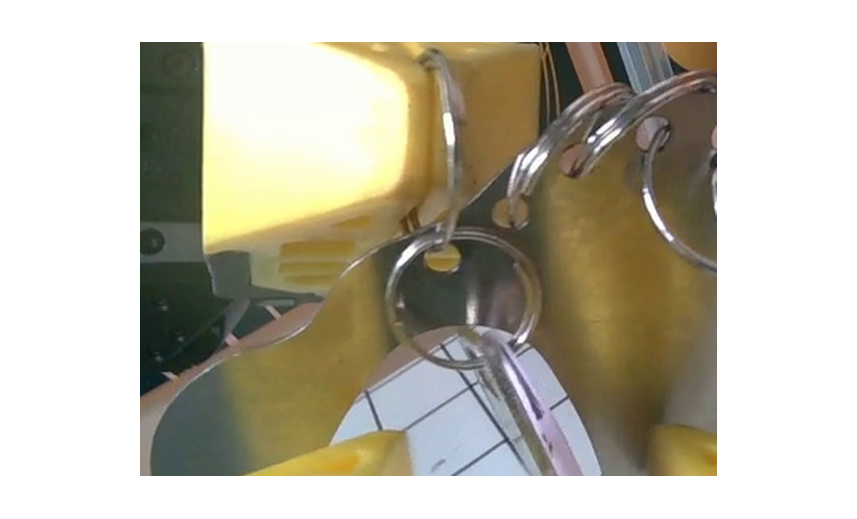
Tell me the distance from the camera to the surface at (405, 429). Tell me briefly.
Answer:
0.66 metres or so.
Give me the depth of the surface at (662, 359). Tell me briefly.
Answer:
Roughly 0.10 metres from the viewpoint.
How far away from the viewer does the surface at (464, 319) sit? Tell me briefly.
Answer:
It's about 0.09 metres away.
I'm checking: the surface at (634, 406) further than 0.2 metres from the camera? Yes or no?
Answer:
no
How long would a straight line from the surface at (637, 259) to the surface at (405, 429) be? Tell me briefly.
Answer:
It's about 0.59 metres.
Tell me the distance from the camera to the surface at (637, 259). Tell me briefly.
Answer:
0.10 metres from the camera.
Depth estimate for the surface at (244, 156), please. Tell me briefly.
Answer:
Estimated at 0.09 metres.
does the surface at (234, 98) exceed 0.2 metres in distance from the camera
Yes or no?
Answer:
no
